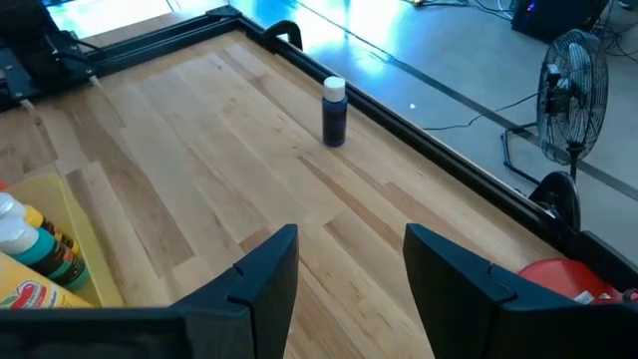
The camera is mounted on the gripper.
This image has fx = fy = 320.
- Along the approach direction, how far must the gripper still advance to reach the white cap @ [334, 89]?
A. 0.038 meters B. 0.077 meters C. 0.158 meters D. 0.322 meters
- D
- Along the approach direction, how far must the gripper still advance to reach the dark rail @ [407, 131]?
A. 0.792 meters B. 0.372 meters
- B
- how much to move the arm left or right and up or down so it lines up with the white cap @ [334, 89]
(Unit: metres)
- 0.000 meters to the left, 0.019 meters up
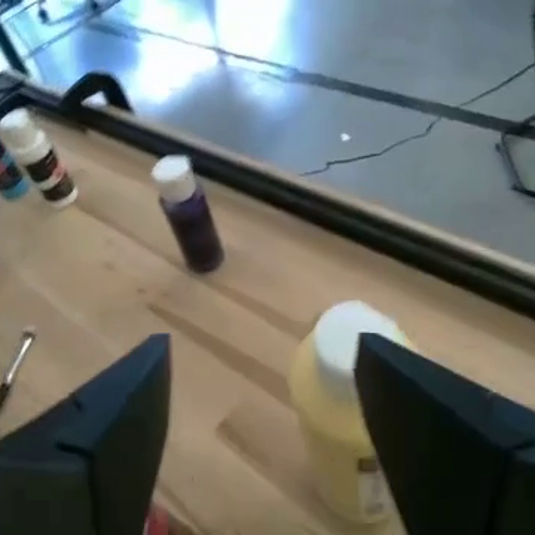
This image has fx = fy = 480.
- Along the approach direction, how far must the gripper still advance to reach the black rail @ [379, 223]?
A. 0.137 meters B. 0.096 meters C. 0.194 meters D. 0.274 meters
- D
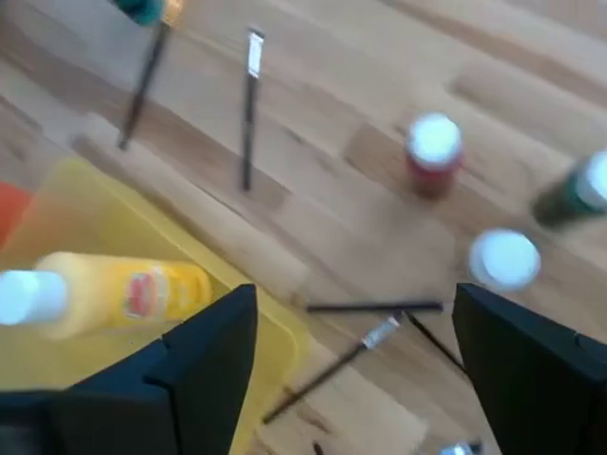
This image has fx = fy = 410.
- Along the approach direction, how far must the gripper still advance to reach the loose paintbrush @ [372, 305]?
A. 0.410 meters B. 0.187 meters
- B
